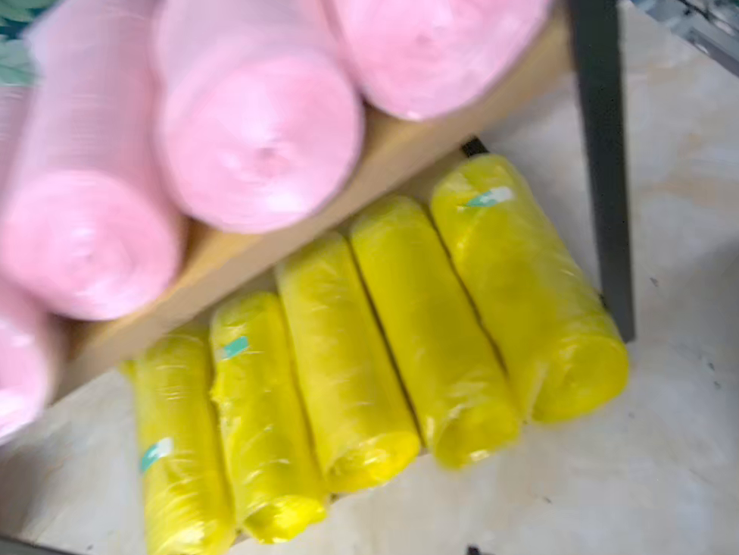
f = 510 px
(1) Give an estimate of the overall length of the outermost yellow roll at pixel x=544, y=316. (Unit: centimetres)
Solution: 13.2 cm
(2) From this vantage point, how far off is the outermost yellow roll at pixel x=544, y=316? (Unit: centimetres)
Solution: 21.3 cm
